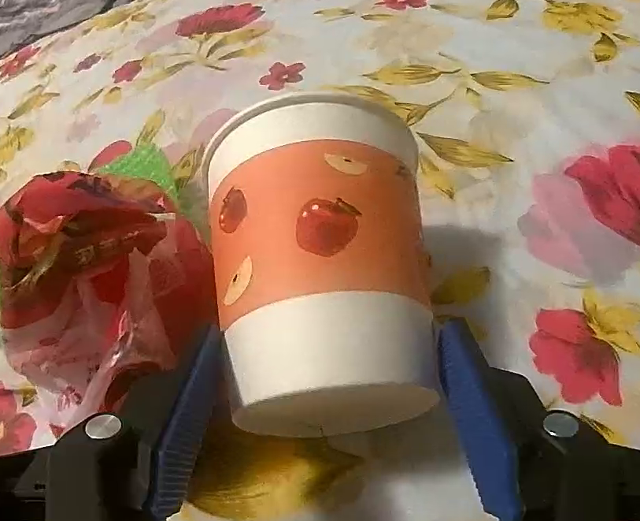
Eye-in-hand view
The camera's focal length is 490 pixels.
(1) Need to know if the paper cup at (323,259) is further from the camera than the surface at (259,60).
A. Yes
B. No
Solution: B
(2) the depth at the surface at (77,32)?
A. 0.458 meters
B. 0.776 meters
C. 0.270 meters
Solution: A
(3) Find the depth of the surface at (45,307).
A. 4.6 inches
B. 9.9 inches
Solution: A
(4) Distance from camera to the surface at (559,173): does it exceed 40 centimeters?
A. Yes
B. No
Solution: B
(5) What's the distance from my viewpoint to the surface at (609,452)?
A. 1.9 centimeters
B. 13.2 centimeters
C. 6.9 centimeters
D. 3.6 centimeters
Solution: C
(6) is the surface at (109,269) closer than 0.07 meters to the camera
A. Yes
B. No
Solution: B
